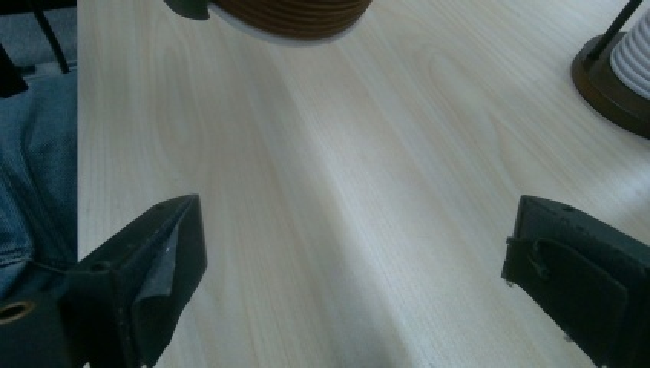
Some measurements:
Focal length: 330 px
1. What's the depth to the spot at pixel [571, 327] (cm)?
Its depth is about 7.1 centimetres.
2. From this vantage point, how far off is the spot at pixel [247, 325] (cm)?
15.2 centimetres from the camera.
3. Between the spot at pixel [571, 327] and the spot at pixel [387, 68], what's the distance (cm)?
About 21.4 centimetres, straight-line.
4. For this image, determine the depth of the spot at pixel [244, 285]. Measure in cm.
Approximately 16.2 centimetres.
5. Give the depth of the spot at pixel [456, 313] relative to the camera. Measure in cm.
Its depth is about 15.8 centimetres.
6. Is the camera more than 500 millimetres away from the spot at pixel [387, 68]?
no
